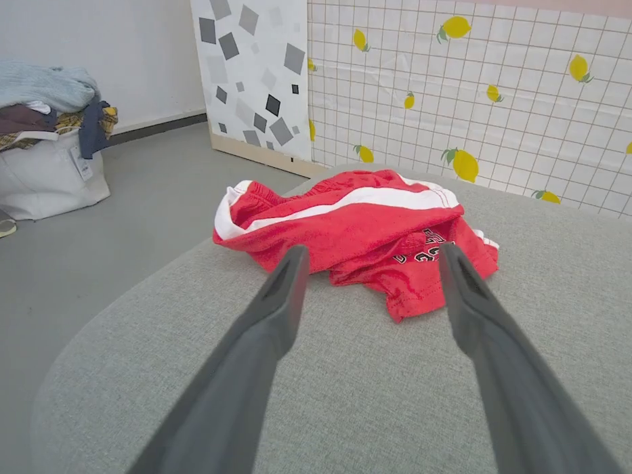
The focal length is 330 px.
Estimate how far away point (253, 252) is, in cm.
31.2
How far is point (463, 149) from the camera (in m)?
0.969
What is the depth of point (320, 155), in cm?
122.3
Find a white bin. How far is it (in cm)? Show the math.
Location: (37, 179)
Edge pixels: (29, 147), (50, 217)
Size in pixels = √((50 − 29)² + (217 − 147)²) = 73 px
Physical size ≈ 21.6 cm
Depth = focal length × physical size ÷ size in pixels = 330 × 21.6 ÷ 73 = 97.6 cm
